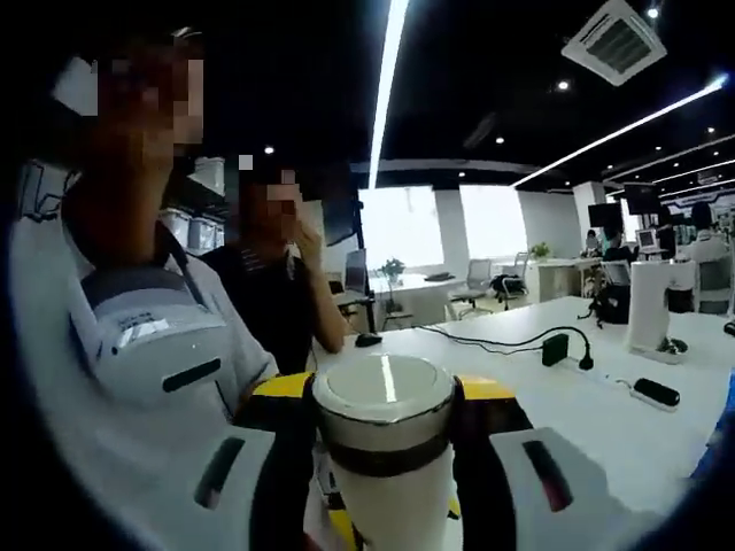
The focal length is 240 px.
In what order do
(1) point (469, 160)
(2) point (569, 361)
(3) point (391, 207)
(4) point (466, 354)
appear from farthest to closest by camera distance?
(3) point (391, 207) > (1) point (469, 160) > (4) point (466, 354) > (2) point (569, 361)

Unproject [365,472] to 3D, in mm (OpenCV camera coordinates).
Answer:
(-6, 80, 70)

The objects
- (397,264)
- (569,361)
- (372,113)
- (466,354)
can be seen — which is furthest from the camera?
(397,264)

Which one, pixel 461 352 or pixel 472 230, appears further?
pixel 472 230

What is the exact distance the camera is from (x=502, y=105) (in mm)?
2462

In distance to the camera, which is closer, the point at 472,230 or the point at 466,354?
the point at 466,354

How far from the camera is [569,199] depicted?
4770 millimetres

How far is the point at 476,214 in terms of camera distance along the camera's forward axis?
16.705ft

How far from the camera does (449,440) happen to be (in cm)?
8.2

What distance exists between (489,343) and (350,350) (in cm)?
44.2

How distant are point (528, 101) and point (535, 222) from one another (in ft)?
10.769

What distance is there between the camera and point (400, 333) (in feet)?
2.958

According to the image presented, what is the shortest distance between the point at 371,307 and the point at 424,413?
1300 millimetres

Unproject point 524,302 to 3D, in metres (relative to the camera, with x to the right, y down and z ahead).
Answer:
(2.262, 0.527, 3.326)

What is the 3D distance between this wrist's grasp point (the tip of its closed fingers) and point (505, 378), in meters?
0.438

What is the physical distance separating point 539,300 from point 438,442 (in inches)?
156.27

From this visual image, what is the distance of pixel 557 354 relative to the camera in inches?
16.71

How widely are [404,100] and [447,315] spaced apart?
2800 mm

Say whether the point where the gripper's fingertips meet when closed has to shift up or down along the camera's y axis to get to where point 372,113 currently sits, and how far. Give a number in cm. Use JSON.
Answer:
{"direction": "up", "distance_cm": 211.9}

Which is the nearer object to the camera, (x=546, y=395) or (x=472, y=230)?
(x=546, y=395)

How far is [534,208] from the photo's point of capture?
4.850 m

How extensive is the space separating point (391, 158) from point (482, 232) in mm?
2577

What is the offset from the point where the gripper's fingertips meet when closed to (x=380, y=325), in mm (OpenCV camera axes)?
(-14, 626, 2749)

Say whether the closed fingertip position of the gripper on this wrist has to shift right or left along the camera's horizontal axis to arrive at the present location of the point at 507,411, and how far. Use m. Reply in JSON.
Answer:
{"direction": "right", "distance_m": 0.034}

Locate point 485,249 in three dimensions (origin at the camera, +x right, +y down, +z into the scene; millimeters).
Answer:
(2315, -433, 5029)

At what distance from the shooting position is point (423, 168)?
455.4cm

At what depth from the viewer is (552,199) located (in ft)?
15.810
